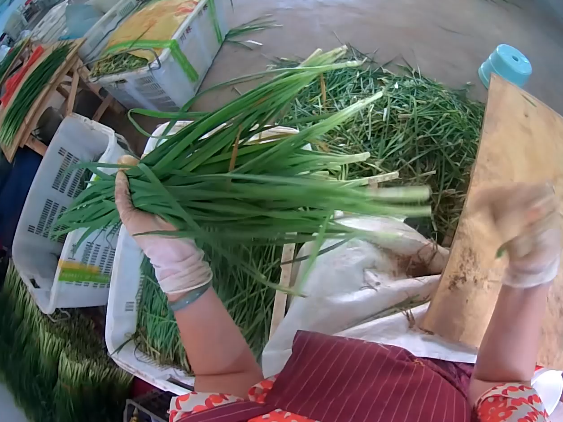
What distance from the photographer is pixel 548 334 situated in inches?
10.92

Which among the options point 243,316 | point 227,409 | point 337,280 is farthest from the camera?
point 243,316

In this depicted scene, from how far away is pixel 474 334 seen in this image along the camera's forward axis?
333 mm

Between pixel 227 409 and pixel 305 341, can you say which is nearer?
pixel 227 409

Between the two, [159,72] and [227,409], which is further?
[159,72]

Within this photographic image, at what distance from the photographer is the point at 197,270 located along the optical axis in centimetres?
29.3

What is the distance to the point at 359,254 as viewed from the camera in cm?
44.4

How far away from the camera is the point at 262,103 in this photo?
262 millimetres

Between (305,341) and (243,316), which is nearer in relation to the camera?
(305,341)

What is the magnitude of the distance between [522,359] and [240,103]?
42.3cm

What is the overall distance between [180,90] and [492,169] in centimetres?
112.7

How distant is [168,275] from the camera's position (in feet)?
0.914

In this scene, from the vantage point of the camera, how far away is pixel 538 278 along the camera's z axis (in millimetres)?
167

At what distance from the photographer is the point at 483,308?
0.333 meters

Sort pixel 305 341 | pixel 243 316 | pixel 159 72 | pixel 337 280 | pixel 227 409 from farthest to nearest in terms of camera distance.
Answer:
pixel 159 72
pixel 243 316
pixel 337 280
pixel 305 341
pixel 227 409

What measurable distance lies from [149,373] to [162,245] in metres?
0.487

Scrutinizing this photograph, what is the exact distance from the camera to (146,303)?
2.190ft

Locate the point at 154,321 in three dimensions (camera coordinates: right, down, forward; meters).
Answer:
(-0.350, 0.289, 0.641)

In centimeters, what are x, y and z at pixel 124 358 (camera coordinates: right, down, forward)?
(-42.8, 37.5, 55.6)

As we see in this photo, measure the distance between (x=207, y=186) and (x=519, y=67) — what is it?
4.470 feet

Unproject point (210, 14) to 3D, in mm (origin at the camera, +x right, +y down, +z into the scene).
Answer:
(-369, -878, 994)

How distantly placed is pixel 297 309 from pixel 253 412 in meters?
0.251

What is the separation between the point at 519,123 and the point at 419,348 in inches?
19.65
